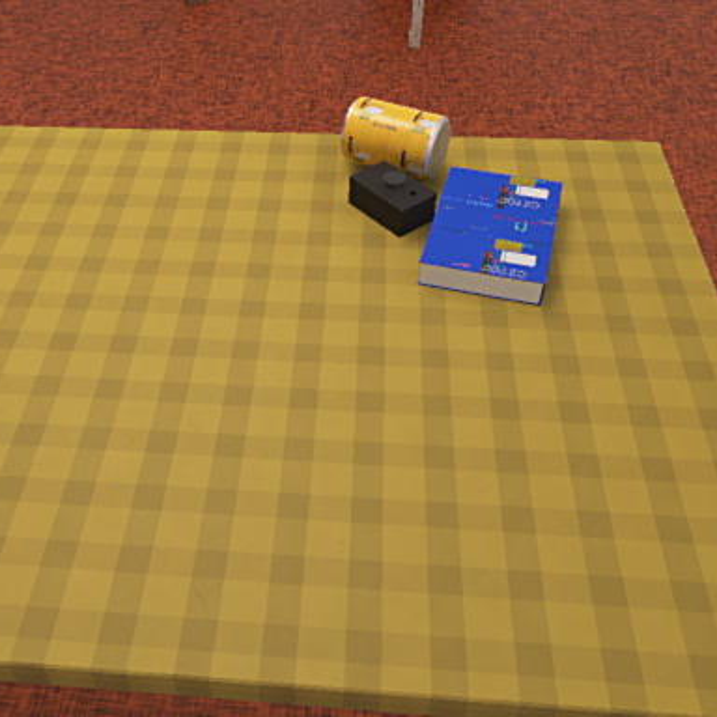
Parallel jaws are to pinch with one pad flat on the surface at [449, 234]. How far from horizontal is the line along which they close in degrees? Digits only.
90
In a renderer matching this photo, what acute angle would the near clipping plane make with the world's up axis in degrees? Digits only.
44
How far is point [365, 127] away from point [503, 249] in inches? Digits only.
9
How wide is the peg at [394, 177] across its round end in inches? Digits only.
1
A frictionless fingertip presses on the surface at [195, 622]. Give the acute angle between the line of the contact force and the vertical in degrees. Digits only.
0
